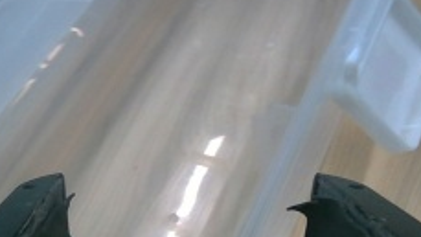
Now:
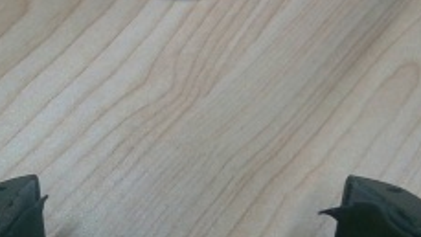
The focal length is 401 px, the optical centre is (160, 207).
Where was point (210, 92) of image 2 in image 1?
out of view
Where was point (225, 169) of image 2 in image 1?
out of view
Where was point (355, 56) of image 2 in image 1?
out of view
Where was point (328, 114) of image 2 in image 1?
out of view
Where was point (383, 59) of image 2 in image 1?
out of view
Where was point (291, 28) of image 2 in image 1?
out of view
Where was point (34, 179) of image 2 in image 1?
on the gripper
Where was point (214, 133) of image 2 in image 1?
out of view
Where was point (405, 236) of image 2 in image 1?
on the gripper
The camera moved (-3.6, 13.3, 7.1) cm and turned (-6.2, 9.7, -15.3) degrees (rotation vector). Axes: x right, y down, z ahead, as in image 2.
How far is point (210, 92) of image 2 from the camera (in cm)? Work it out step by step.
In image 1: out of view, so can't triangulate
Depth: about 12.6 cm
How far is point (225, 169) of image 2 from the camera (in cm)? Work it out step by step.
In image 1: out of view, so can't triangulate
Depth: about 11.4 cm
